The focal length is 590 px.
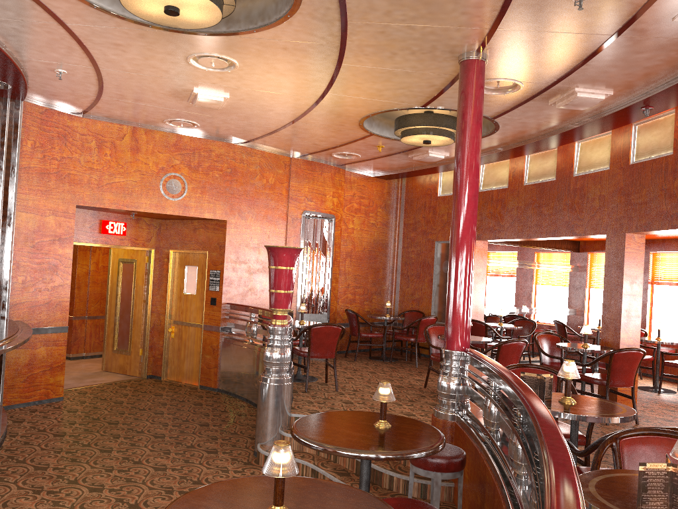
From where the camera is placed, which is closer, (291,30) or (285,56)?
(291,30)

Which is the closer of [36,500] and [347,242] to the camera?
[36,500]

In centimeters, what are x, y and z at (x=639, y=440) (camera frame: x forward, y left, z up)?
(255, -131, -77)

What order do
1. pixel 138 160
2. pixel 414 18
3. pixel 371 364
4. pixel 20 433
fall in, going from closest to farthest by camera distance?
pixel 414 18, pixel 20 433, pixel 138 160, pixel 371 364

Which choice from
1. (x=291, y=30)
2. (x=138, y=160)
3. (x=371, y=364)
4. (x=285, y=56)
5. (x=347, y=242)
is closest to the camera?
(x=291, y=30)

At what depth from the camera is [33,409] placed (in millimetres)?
6844

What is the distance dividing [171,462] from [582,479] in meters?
4.12

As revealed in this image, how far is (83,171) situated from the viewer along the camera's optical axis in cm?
742

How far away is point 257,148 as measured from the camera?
8748 mm

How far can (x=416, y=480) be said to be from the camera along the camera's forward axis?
4477 mm

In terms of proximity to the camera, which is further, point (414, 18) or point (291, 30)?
point (291, 30)

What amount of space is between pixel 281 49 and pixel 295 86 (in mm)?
960

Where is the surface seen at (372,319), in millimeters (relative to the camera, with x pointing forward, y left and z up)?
(10713, -610, -1041)

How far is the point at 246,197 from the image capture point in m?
8.63

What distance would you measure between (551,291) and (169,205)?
683 centimetres

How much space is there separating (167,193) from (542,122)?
4.85m

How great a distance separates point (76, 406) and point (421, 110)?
546 cm

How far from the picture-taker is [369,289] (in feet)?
34.9

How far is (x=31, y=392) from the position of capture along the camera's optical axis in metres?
6.99

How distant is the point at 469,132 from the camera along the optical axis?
15.1 feet

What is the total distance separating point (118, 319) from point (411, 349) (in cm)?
467

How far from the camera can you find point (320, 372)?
8.19 m

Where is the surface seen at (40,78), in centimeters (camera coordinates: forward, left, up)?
(602, 306, 189)
